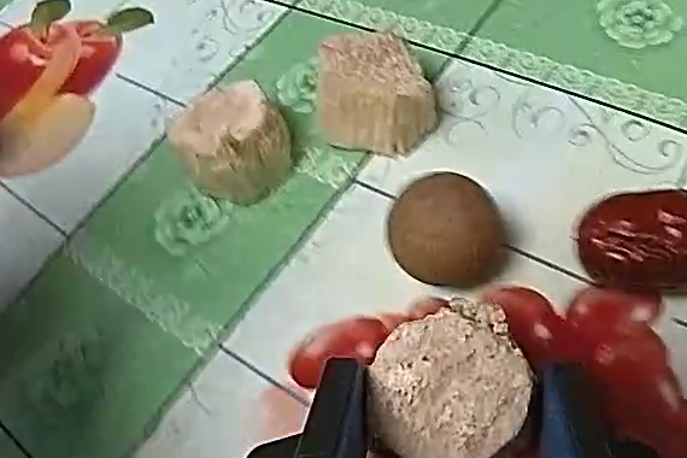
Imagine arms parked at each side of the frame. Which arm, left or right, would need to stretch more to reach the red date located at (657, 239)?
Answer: Left.
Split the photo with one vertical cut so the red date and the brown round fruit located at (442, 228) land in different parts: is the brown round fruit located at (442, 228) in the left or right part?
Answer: Left.
